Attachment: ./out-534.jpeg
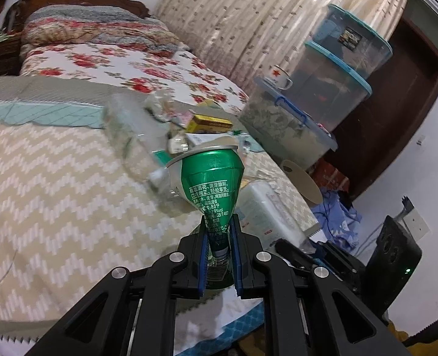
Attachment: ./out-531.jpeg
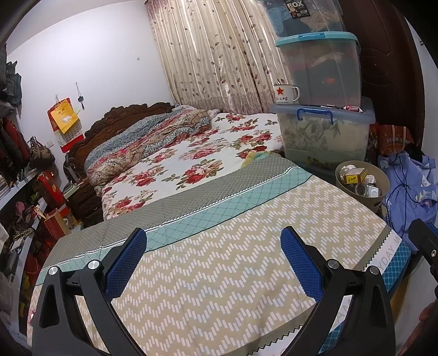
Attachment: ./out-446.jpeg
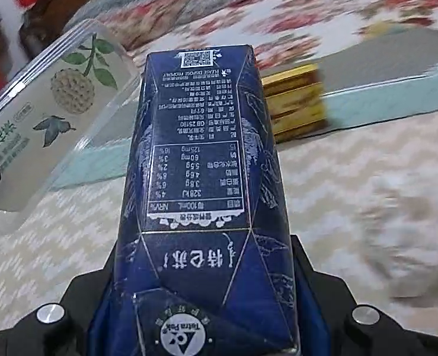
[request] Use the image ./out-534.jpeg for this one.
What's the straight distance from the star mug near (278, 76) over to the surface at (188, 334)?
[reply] Approximately 83.6 cm.
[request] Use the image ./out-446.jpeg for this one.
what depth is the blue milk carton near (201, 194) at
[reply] It's 9.5 cm away.
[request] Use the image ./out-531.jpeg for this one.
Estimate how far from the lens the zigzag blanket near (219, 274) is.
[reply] About 27.8 cm from the camera.
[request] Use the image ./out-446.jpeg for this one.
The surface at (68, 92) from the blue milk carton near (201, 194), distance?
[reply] Roughly 13.3 cm.
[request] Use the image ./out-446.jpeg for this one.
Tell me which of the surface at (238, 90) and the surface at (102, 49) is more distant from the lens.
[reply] The surface at (102, 49) is farther.
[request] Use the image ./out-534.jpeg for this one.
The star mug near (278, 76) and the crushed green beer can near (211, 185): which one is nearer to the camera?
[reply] It looks like the crushed green beer can is nearer.
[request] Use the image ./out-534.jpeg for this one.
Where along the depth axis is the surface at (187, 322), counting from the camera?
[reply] It's about 14.3 cm away.
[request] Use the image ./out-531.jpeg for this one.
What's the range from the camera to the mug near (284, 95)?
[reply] Roughly 57.4 cm from the viewpoint.
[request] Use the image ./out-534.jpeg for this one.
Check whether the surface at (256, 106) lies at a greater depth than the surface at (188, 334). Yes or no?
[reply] Yes.
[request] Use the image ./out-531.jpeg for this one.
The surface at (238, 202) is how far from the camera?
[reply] The depth is 45.1 cm.
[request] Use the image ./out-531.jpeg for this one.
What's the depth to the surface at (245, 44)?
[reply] Close to 103.7 cm.
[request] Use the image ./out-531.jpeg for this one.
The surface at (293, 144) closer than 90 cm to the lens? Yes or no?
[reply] Yes.
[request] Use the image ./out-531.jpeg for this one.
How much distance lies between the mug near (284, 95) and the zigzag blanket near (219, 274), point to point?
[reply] Approximately 66.6 cm.
